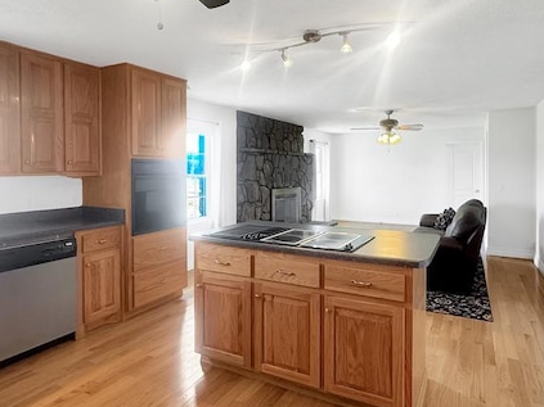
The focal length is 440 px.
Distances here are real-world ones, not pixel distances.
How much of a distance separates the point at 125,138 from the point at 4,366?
2.04m

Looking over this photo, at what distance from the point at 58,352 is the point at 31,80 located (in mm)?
2116

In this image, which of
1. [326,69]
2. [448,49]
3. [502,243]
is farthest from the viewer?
[502,243]

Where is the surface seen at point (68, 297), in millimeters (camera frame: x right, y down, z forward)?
(-1572, 731, 3315)

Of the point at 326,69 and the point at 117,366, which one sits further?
the point at 326,69

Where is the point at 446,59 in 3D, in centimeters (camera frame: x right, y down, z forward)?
(147, -120, 379)

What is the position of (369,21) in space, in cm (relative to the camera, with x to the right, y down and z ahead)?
(61, -114, 286)

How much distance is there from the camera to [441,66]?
4.01 metres

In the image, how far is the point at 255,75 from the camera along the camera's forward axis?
436 cm

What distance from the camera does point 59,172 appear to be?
3712mm

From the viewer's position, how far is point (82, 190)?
13.9 feet

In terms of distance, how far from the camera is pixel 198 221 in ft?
19.6

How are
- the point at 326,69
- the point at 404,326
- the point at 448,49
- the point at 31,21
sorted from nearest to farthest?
the point at 404,326
the point at 31,21
the point at 448,49
the point at 326,69

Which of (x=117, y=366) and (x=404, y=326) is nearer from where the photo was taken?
(x=404, y=326)

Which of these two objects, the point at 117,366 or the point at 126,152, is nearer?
the point at 117,366

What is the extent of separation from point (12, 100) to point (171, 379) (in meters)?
2.39

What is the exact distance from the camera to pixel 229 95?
5.46 metres

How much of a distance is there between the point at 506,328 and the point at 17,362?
152 inches

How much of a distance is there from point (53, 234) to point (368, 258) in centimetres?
233

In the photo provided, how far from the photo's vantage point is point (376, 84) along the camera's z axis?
15.7ft

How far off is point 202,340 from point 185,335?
66cm

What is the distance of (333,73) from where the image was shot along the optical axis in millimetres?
4328

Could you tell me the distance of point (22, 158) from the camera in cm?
343
